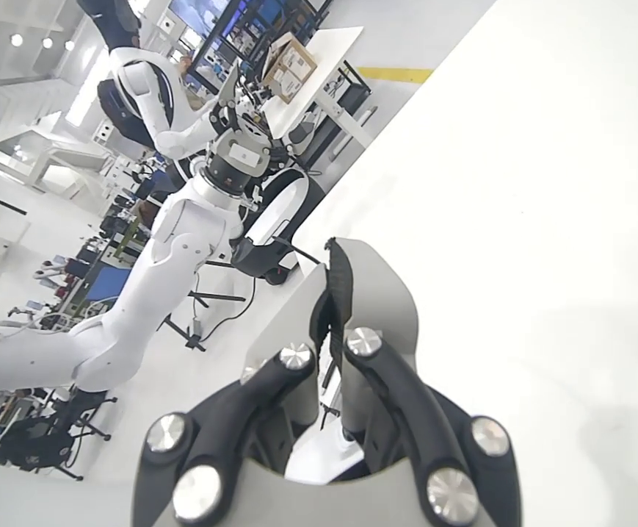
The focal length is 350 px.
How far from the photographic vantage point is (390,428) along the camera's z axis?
0.238 ft

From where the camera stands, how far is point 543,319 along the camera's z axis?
26.3cm

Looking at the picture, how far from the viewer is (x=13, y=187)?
487.4cm

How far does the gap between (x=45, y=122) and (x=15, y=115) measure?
36.6 centimetres

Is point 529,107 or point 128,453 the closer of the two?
point 529,107

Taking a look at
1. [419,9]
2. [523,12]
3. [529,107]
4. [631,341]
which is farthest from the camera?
[419,9]

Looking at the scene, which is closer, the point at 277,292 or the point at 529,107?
the point at 529,107

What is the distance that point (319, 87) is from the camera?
1.404m

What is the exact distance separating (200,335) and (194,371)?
0.341m

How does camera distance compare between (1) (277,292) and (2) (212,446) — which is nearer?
(2) (212,446)

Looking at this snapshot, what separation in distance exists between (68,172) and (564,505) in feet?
21.090

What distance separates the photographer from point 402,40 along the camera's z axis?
236.5cm

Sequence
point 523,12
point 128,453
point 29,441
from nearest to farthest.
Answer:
1. point 523,12
2. point 128,453
3. point 29,441

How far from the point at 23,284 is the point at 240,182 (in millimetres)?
5980

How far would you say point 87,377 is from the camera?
1.900 feet

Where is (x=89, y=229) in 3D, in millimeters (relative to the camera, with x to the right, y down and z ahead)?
(-3487, -532, 5272)

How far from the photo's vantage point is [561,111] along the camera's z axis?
34.6 cm

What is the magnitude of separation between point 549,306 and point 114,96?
6.275 feet

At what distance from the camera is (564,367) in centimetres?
23.7

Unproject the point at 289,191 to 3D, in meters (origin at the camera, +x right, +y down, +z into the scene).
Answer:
(-0.133, -0.395, 1.807)

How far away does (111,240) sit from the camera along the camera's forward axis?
4189mm

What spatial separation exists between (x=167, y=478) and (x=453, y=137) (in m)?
0.511

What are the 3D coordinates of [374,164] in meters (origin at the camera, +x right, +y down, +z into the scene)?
(0.108, -0.179, 0.589)
